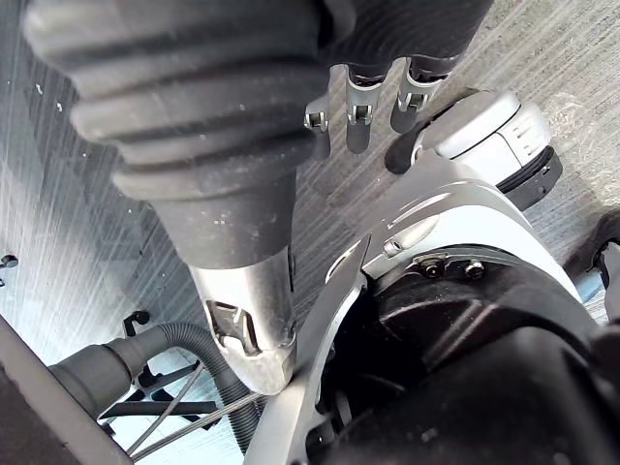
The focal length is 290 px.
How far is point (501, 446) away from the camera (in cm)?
5.8

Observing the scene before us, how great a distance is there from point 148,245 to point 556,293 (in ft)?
3.31

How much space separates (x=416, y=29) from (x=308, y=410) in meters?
0.10

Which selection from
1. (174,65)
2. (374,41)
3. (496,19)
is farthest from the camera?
(496,19)

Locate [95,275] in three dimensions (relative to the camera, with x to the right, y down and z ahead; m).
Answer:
(-0.775, 0.122, 1.103)

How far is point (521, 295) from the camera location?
4.00 inches

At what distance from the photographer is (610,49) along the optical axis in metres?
0.41

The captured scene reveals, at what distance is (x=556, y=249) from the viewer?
52.9cm

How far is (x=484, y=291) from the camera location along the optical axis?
10.5 centimetres

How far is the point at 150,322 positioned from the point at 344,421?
113.2 centimetres

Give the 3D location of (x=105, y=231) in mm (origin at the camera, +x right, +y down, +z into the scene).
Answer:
(-670, -41, 1001)

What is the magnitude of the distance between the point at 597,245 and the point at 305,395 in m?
0.66

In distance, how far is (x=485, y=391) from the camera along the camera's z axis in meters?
0.07

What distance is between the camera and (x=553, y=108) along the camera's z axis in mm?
461

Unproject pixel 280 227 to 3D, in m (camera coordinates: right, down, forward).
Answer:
(-0.004, -0.003, 0.051)

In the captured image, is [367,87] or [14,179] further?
[14,179]

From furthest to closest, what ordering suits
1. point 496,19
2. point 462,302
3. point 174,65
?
point 496,19 → point 462,302 → point 174,65

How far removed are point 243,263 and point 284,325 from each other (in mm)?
19

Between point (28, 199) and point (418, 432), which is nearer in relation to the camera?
point (418, 432)

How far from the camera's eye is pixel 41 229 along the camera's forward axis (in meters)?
1.17

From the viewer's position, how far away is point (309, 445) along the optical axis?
0.261ft

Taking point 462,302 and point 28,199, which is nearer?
point 462,302

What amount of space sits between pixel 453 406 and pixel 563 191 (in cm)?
60.4
